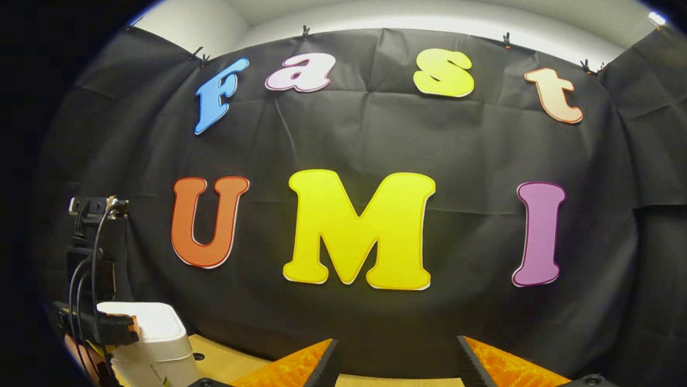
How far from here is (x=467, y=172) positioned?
21.67 inches

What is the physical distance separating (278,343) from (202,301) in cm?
27.0

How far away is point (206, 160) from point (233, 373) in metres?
0.718

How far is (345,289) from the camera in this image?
0.537m

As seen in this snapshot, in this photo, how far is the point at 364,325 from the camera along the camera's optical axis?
0.516 metres

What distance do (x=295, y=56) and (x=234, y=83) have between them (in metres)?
0.240

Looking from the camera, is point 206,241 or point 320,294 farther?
point 206,241

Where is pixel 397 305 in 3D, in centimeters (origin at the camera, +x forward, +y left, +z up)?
(50.5, -11.7, -28.9)

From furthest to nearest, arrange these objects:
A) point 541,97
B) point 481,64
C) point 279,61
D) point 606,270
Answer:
point 279,61 → point 481,64 → point 541,97 → point 606,270

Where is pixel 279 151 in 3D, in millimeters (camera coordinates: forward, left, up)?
(666, 179, 135)

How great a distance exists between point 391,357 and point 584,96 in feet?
4.081

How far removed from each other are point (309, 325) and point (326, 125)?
23.42 inches

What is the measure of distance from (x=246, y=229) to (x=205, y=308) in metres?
0.318

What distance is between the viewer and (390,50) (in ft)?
2.386

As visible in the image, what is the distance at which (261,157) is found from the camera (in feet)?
2.206

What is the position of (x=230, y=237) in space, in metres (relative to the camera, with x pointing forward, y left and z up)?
(0.627, 0.319, -0.121)

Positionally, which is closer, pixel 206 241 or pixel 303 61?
pixel 206 241

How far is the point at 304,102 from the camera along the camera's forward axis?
27.41 inches

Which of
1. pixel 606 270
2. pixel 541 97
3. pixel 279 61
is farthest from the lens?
pixel 279 61

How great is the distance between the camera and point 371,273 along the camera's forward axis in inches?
20.82

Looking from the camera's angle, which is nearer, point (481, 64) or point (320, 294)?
point (320, 294)

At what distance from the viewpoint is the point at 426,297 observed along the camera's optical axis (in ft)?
1.623

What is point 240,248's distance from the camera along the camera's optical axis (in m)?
0.616
